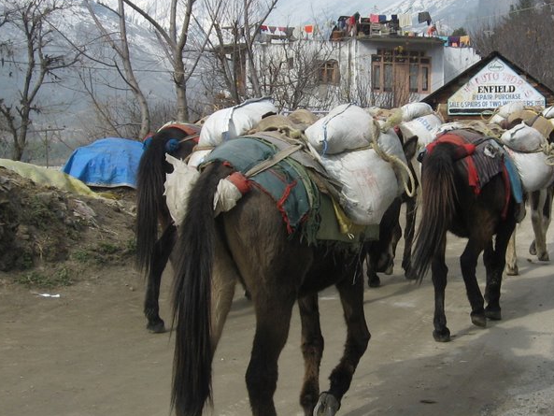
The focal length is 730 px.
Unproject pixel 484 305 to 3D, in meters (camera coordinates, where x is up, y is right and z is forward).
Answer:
(-0.97, 2.07, 7.18)

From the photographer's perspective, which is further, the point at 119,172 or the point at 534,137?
the point at 119,172

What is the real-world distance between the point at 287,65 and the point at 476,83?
490cm

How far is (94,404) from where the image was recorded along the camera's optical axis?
17.6 feet

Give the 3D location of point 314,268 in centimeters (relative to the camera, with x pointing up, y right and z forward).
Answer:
(-36, 23, 436)

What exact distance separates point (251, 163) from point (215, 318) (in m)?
0.85

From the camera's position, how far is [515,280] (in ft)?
29.3

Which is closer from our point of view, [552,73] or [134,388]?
[134,388]

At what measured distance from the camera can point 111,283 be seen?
8.68 m

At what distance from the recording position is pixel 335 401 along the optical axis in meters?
4.72

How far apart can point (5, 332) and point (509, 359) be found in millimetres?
4521

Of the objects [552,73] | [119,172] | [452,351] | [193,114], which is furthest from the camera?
[552,73]

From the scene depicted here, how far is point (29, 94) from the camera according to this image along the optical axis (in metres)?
23.4

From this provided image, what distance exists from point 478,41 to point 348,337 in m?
44.1

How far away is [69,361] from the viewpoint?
632 cm

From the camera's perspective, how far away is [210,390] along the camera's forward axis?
146 inches

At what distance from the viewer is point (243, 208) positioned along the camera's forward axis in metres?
3.86

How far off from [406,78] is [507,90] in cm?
1893

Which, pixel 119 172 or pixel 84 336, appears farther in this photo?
pixel 119 172

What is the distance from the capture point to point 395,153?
502 centimetres

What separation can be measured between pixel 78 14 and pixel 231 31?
22.3 ft

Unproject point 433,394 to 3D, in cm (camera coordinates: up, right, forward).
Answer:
(-138, 116, 535)

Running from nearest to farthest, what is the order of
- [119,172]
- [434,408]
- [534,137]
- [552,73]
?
[434,408] → [534,137] → [119,172] → [552,73]
